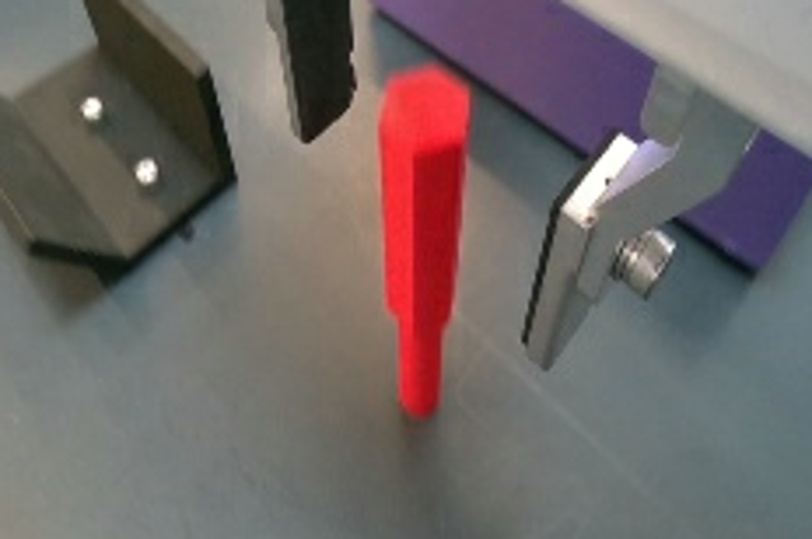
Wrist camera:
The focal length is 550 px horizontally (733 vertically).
Planning a pinch grasp on the red peg: how wide is it? (in centimetres) Round it.
2

Q: distance between the red peg at <421, 131> and the purple platform at <565, 71>? (in centimetres) Round it.
15

How far away from the viewer does the red peg sit? (in centimetres) Round it.
12

How long is the red peg from one end to the other? (in centimetres) Round it.
10

